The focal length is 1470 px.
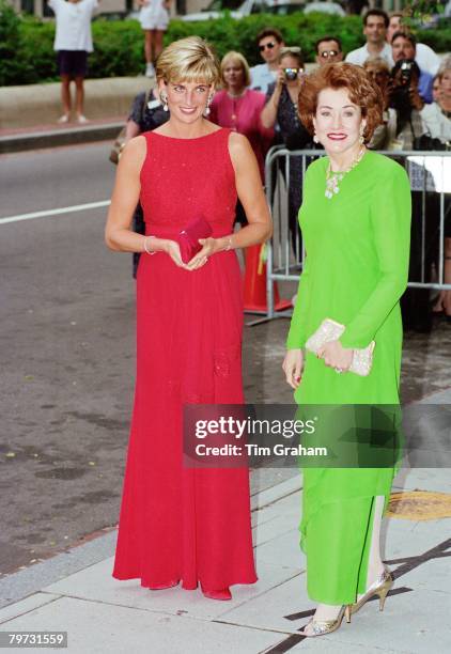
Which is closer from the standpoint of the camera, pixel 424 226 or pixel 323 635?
pixel 323 635

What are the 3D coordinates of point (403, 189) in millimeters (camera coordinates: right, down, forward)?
(589, -455, 4855)

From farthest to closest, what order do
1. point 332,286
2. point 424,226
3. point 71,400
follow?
point 424,226 → point 71,400 → point 332,286

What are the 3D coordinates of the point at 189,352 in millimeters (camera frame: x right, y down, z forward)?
(-133, 93, 5434)

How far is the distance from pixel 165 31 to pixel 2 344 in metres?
18.1

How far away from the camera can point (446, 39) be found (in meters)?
36.1

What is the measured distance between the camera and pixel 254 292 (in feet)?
36.7

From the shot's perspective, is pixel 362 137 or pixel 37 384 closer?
pixel 362 137

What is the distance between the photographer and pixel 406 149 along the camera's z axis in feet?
34.8

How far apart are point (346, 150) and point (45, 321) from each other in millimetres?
6231

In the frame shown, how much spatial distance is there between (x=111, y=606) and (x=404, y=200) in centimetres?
182

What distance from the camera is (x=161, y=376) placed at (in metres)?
5.46

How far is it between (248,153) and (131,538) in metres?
1.51

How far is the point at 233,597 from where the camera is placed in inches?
214

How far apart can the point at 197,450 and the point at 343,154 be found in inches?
50.2

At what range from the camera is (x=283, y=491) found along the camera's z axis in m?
6.69

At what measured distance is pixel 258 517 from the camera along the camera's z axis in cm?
632

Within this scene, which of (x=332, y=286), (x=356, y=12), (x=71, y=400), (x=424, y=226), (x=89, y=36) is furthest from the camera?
(x=356, y=12)

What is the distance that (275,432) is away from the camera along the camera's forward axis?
7516 millimetres

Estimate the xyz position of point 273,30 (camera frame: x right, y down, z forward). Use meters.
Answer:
(0.45, -2.83, 13.97)

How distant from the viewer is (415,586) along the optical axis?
5406 mm

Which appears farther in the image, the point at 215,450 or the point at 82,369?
the point at 82,369

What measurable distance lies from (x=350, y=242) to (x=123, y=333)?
5784 mm
